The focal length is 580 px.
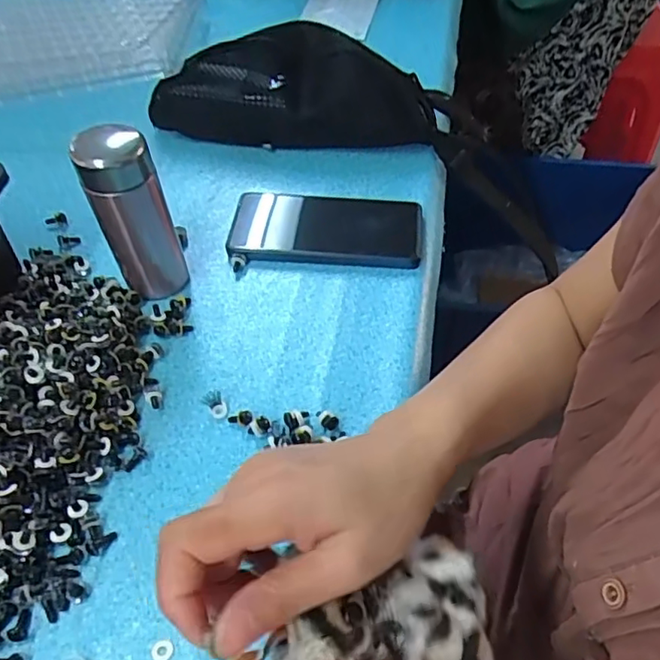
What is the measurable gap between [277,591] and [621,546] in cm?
15.5

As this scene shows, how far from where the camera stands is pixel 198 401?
1.385ft

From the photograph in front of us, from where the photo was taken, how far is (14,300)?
1.535 ft

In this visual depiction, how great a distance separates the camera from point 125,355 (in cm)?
43.8

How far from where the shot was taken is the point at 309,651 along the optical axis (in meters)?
0.224

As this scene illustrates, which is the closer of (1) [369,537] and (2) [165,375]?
(1) [369,537]

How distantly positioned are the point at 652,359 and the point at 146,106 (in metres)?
0.535

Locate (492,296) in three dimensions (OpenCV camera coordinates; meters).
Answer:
(0.462, -0.093, 1.622)

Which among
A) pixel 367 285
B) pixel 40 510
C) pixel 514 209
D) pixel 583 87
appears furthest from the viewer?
pixel 514 209

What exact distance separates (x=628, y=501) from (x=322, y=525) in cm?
14.8

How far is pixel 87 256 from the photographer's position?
0.520 m

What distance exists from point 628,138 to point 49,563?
5.165 ft

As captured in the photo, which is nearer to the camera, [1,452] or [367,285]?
[1,452]

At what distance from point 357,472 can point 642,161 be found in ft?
5.101

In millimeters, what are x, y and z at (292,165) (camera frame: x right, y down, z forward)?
(-37, -167, 611)

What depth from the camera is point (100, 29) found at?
63.6cm

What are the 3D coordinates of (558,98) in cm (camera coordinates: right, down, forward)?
(53.4, -53.5, 135.6)

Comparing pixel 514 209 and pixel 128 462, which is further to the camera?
pixel 514 209

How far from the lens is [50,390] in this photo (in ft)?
1.321

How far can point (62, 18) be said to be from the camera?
0.638 meters

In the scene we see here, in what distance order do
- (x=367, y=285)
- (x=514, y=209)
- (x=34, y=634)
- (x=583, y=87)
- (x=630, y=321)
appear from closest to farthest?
(x=630, y=321) → (x=34, y=634) → (x=367, y=285) → (x=583, y=87) → (x=514, y=209)

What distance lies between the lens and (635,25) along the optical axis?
124.4 centimetres

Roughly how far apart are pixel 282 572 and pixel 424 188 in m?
0.437
